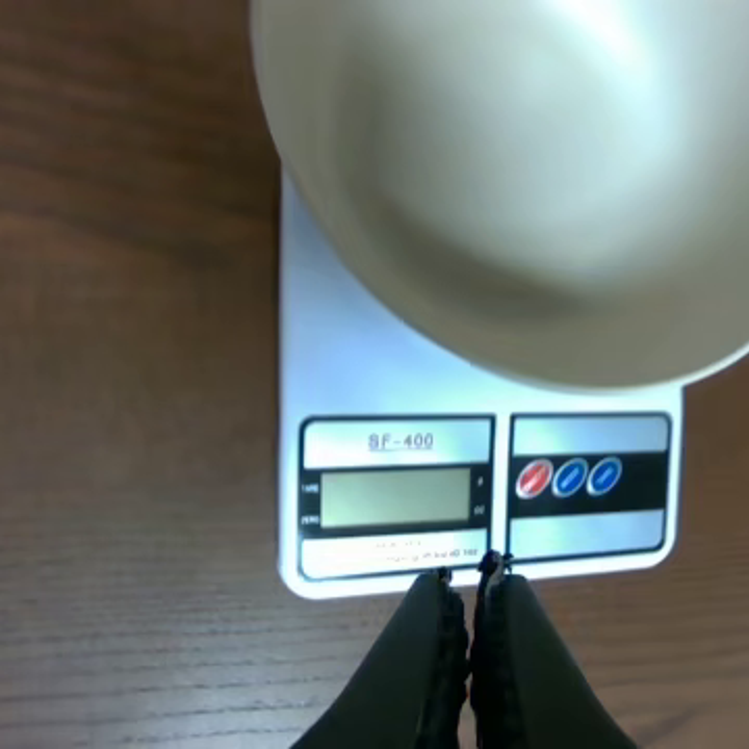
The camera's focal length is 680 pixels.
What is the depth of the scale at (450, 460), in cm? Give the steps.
Actual span ≈ 15.1 cm
Edges: (282, 389), (681, 393)
Span in pixels = √((681 - 282)² + (393 - 389)²) = 399 px
Distance from the camera = focal length × actual span / span in pixels = 680 × 15.1 / 399 = 25.7 cm
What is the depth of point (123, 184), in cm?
22.6
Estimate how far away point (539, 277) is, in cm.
22.8
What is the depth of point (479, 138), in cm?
22.8
